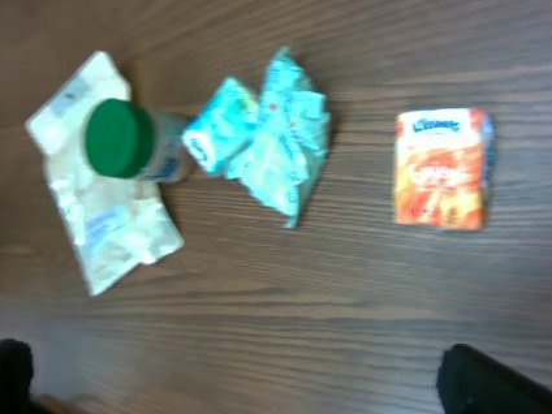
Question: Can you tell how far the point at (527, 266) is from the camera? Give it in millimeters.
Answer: 274 mm.

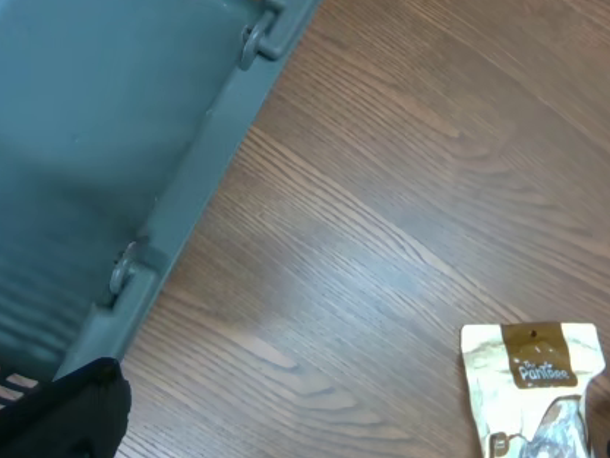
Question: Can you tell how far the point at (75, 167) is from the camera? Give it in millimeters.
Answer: 417 mm.

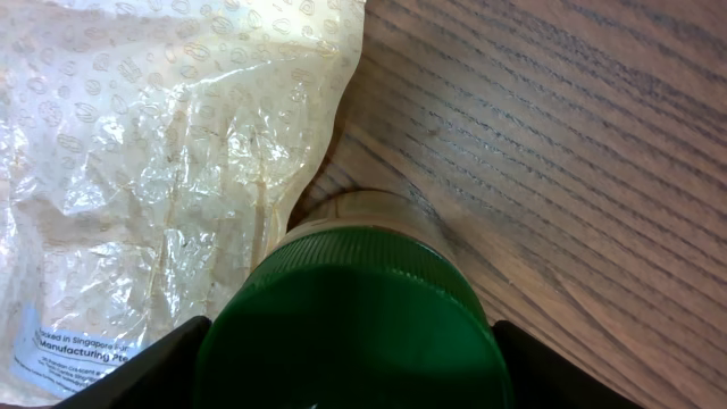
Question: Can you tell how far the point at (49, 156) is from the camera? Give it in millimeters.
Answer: 135 mm.

